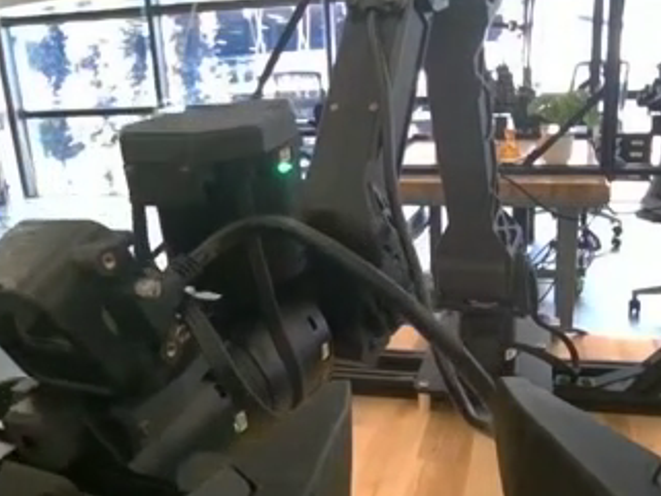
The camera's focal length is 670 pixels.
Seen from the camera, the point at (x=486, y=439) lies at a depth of 0.558 m.
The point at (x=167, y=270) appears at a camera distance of 0.215 m.
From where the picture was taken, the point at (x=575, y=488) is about 0.073 m away.
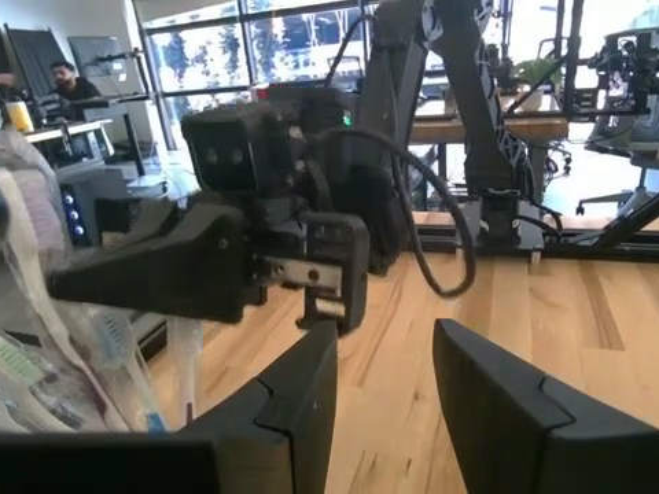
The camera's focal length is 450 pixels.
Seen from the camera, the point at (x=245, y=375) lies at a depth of 0.466 m.
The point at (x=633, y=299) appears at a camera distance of 0.506 m.
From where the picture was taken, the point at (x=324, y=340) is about 0.091 m away.
